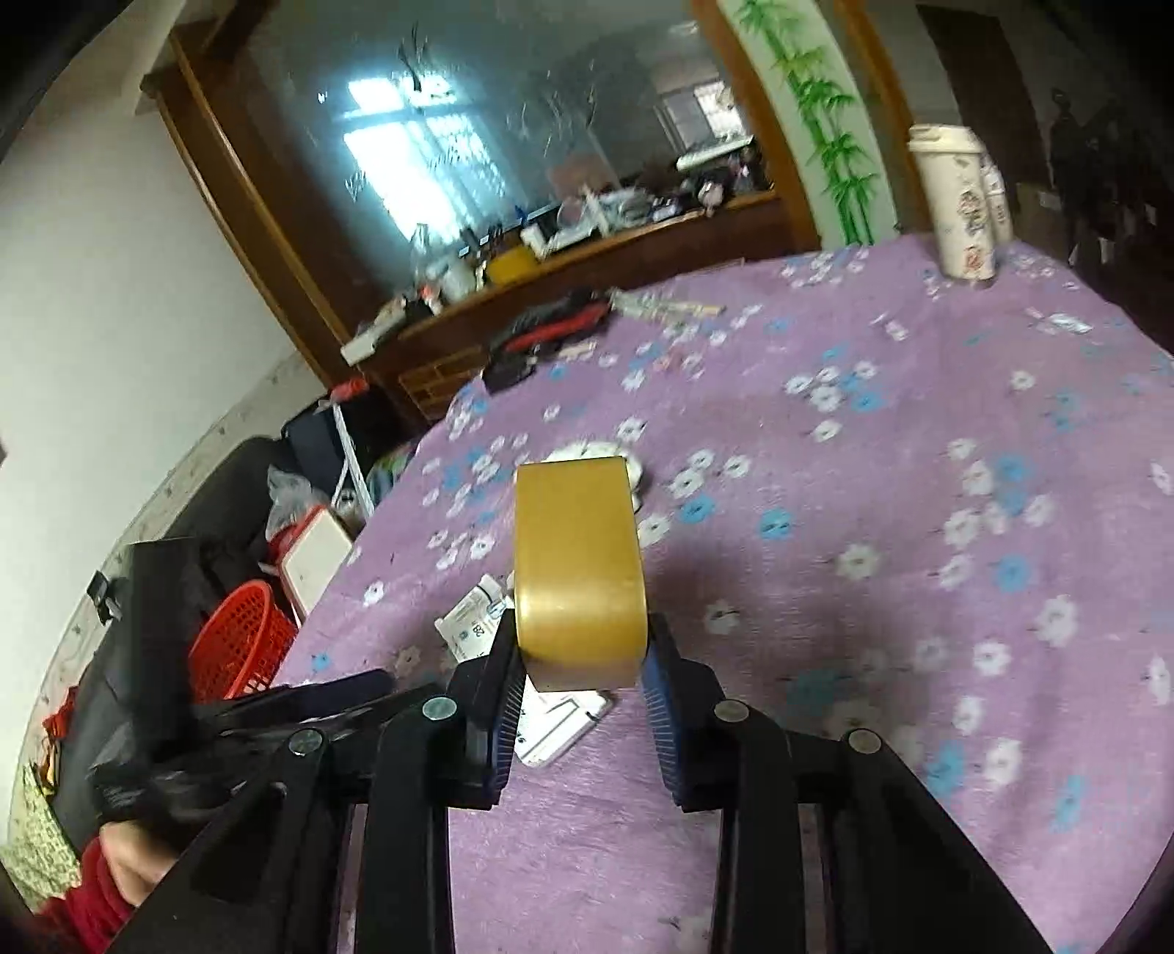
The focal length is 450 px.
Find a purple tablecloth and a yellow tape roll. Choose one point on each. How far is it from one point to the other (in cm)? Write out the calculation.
Purple tablecloth: at (880, 514), depth ≈ 21.3 cm
Yellow tape roll: at (577, 565), depth ≈ 10.7 cm
Difference in the image plane ≈ 17.1 cm
Depth difference = 21.3 − 10.7 = 10.6 cm
Total distance = √(difference in the image plane² + depth difference²) = √(17.1² + 10.6²) = 20.1 cm
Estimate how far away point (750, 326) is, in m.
0.43
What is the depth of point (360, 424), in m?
1.19
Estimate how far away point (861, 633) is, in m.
0.17
